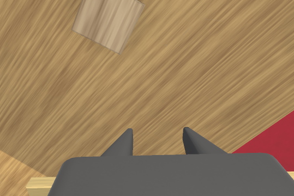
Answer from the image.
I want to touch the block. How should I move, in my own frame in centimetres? 3.9 centimeters left, 7.4 centimeters up and 5.8 centimeters forward, gripper frame.
